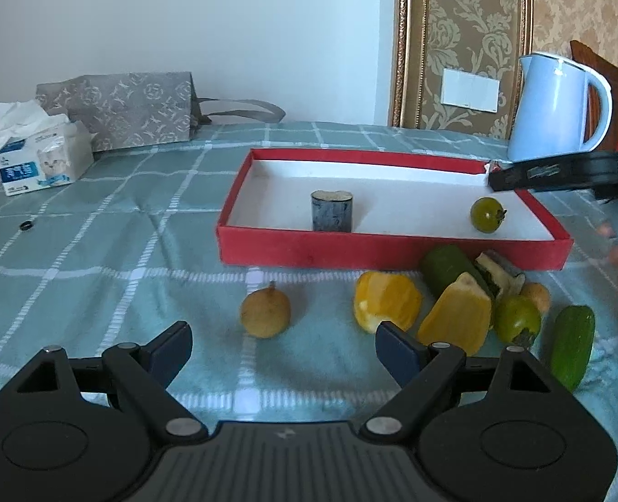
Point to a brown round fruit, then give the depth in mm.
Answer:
(265, 311), 189 mm

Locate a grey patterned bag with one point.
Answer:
(123, 110)

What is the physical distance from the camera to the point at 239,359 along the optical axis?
0.181 m

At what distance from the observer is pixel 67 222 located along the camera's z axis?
296 millimetres

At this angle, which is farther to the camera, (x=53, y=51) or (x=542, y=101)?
(x=53, y=51)

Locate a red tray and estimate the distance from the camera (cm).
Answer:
[379,251], 24.4 cm

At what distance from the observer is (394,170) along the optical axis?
15.80 inches

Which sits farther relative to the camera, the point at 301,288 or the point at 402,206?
the point at 402,206

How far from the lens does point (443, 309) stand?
174 mm

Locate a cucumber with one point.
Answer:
[573, 352]

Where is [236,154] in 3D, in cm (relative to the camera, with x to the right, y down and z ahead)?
(-10.4, -13.9, 47.2)

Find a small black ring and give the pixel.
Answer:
[26, 226]

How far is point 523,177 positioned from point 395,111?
58.2cm

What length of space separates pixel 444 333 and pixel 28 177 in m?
0.517

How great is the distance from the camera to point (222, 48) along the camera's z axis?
0.684m

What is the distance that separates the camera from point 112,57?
2.102 ft

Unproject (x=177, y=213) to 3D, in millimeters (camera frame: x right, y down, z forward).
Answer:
(-129, -37, 319)

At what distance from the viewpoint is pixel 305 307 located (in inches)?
8.77

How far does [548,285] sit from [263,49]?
74.6 centimetres

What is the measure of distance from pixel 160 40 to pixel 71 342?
0.759 meters

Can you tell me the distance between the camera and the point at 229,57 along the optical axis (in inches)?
27.47

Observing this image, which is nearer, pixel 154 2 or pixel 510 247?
pixel 510 247

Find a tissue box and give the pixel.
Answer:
[41,155]
